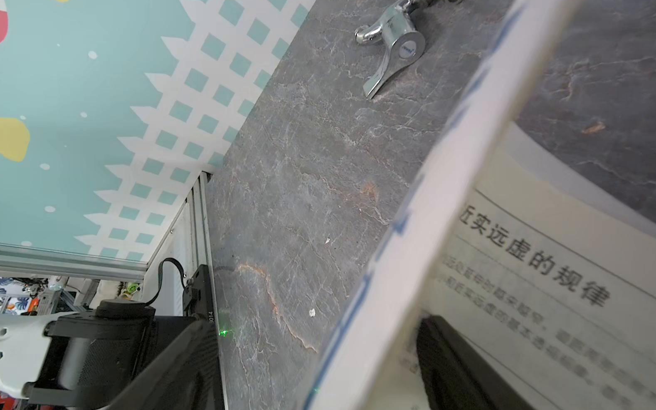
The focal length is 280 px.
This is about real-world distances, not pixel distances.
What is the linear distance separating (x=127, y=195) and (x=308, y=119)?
1.399ft

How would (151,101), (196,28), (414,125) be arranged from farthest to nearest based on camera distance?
(151,101), (196,28), (414,125)

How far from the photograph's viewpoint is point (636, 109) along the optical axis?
0.14 metres

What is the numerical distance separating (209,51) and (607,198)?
49.7 centimetres

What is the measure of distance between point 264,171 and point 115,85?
278mm

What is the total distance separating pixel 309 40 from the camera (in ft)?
1.28

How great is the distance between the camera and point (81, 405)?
258 mm

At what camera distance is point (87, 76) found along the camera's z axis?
390mm

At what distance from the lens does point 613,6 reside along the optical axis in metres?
0.15

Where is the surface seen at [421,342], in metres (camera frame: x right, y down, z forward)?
(0.032, 0.044, 0.102)

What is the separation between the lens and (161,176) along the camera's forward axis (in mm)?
535

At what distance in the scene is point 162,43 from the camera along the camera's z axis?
1.313 feet

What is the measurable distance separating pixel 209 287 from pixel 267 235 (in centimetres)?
14.0

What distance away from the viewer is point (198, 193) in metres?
0.54

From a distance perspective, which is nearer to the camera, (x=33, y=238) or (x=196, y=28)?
(x=196, y=28)

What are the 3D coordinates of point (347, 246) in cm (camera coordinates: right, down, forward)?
(1.6, 3.3, 24.5)

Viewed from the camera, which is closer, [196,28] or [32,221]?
[196,28]

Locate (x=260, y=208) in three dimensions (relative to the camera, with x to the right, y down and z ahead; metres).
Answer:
(-0.089, 0.003, 0.362)

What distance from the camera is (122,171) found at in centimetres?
49.9

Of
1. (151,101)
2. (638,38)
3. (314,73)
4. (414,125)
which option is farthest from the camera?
(151,101)

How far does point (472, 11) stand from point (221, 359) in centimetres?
41.2

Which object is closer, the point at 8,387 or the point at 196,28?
the point at 8,387

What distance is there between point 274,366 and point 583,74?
0.31m
